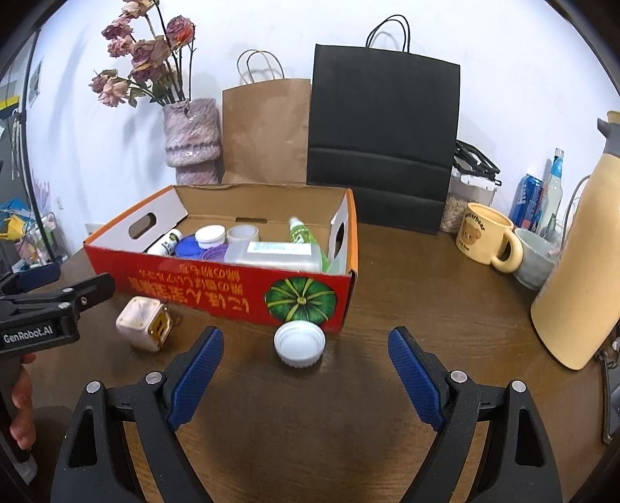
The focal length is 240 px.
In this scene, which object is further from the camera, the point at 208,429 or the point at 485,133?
the point at 485,133

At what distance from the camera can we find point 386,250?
33.7 centimetres

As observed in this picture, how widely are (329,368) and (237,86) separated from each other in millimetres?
569

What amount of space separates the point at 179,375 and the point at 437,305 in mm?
257

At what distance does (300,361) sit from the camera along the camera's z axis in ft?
0.555

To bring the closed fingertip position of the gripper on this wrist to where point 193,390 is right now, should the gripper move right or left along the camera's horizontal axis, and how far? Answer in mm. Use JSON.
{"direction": "left", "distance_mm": 44}

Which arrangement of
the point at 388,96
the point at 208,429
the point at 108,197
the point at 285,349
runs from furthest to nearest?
the point at 108,197
the point at 388,96
the point at 285,349
the point at 208,429

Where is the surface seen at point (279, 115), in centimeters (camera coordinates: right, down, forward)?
(-5.2, -28.0, 38.8)

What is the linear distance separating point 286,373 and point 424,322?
14.7 centimetres

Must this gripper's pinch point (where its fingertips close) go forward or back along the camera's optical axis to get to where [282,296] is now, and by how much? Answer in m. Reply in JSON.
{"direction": "forward", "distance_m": 0.057}

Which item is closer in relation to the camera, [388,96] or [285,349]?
[285,349]

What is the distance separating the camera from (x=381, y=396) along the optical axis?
0.508 feet

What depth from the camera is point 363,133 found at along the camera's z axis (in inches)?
13.33

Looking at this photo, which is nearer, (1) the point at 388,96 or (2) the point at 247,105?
(1) the point at 388,96

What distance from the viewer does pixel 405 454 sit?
112mm

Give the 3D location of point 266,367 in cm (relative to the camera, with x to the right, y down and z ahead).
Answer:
(-3.2, 8.4, 17.6)

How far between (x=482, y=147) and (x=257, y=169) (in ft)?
1.612

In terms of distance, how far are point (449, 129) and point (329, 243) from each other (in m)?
0.278

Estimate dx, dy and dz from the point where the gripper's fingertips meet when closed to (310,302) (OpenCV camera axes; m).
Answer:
(0.002, -0.005, 0.056)

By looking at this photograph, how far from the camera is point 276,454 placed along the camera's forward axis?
0.383ft

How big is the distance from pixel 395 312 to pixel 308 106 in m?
0.383

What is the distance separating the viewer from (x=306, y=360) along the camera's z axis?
17.0cm

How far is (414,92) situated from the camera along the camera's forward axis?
0.912 feet

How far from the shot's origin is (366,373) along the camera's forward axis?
174 mm

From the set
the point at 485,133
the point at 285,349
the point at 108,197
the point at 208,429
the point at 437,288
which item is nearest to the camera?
the point at 208,429

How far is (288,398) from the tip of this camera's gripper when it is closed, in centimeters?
7.0

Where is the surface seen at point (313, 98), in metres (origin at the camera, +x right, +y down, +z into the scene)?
(0.011, -0.269, 0.324)
